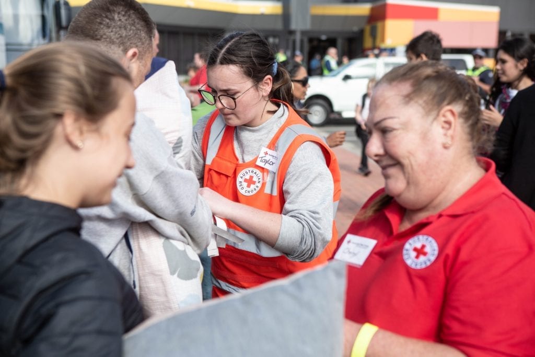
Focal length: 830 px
The young woman wearing glasses lies at roughly 7.1 ft from the camera.
The orange high-visibility vest near 264,197 and the black-framed eyeglasses near 221,97 sit about 1.0 ft from each other.
Between point 277,219 and the white name badge near 355,249, the distance is 0.9 ft.
From where the picture was taken, the orange high-visibility vest is about 7.1 ft away.
The black-framed eyeglasses near 221,97 has a depth from the camera of 7.3 ft.
